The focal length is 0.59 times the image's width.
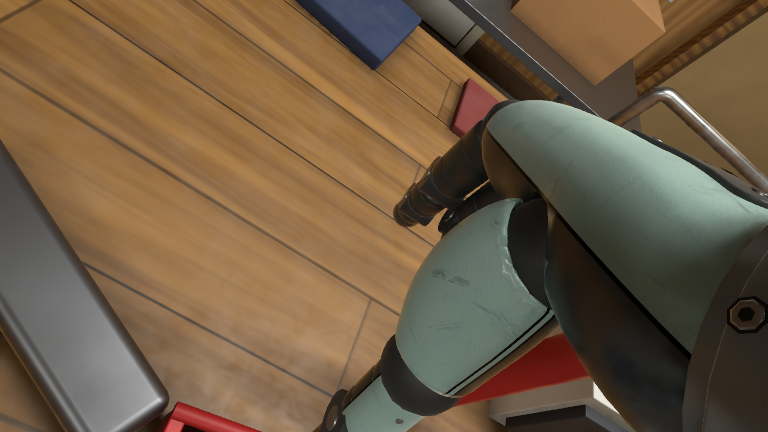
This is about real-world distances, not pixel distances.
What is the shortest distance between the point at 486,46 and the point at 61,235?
97.33 inches

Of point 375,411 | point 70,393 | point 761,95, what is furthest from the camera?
point 761,95

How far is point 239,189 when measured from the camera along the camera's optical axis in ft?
1.794

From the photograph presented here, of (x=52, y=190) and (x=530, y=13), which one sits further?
(x=530, y=13)

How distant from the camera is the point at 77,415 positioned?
343 millimetres

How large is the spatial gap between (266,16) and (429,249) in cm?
43.5

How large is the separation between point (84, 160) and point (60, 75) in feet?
0.352

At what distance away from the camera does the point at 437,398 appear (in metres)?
0.107

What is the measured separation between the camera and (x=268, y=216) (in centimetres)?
55.1

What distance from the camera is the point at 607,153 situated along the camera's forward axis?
83 millimetres

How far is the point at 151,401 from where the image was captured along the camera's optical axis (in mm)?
371

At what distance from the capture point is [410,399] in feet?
0.354

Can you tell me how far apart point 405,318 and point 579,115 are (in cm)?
6.1

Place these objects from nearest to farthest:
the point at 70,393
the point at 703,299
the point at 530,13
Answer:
1. the point at 703,299
2. the point at 70,393
3. the point at 530,13

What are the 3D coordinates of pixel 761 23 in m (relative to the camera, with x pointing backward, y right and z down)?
(-2.003, 1.648, -0.840)

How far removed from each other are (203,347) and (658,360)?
45.6 centimetres

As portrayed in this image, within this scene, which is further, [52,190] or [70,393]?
[52,190]

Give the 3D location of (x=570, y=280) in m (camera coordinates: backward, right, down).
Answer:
(-0.073, 0.030, 0.010)

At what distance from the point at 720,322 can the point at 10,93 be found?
0.593m

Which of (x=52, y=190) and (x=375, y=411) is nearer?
(x=375, y=411)

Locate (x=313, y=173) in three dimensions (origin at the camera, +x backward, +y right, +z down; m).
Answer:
(-0.617, -0.095, -0.057)

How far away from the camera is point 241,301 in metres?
0.488

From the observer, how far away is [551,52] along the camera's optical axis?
1372 mm
